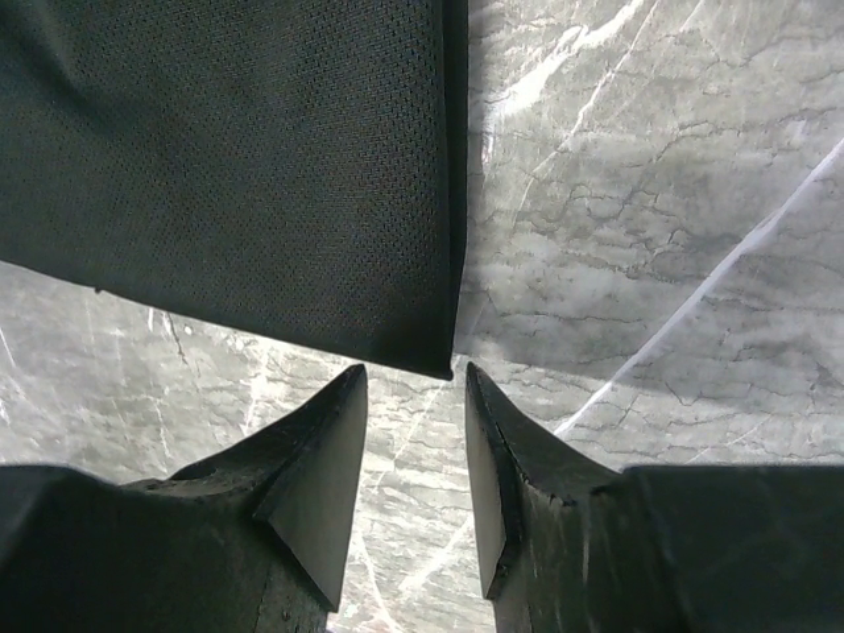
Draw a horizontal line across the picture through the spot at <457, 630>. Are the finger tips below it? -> No
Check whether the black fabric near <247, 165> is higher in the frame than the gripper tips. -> Yes
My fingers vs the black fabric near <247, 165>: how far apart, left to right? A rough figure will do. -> Left by 0.05 m
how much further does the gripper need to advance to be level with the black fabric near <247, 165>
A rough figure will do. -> About 0.04 m
